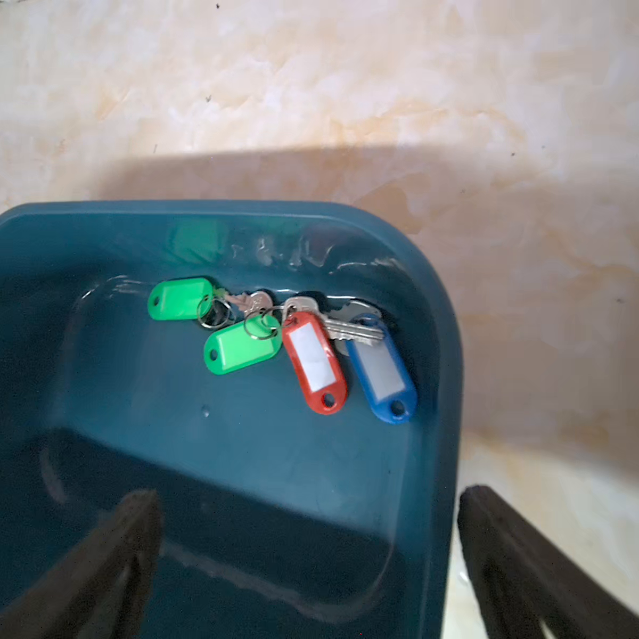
Which direction and how far sideways to align the fingertips with the blue tag? Answer in centimeters. Just the number. Count right as positive. 3.1
What's the approach distance from the fingertips to the blue tag? Answer in centimeters. Just the number. 7.0
does the gripper need to shift right to line up with the green-tagged key @ (233, 351) No.
Along the direction of approach, how far does the green-tagged key @ (233, 351) lie ahead of the tips? Answer in centimeters. Just the number. 9.3
